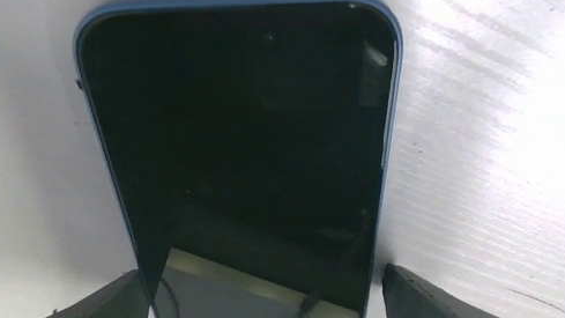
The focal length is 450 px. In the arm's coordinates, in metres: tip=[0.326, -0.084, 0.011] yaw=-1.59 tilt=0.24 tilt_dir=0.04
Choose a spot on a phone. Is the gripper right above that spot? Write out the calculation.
Phone: at (243, 106)
Spot straight below the gripper: (265, 275)
Offset right in the picture ~ -0.004 m
Offset up in the picture ~ 0.062 m
Picture right, in the arm's axes = (cos(yaw), sin(yaw)) = (cos(-1.59), sin(-1.59)) = (-0.019, -1.000)
Picture up, in the arm's axes = (-sin(yaw), cos(yaw)) = (1.000, -0.019)
Move = offset right * picture right + offset up * picture up = -0.004 * (-0.019, -1.000) + 0.062 * (1.000, -0.019) = (0.062, 0.003) m
Goal = tip + move = (0.326, -0.084) + (0.062, 0.003) = (0.388, -0.081) m
Length of the move = sqrt(0.062**2 + 0.003**2) = 0.062 m
Lined up (within 0.02 m)? 0.062 >= 0.02, so no
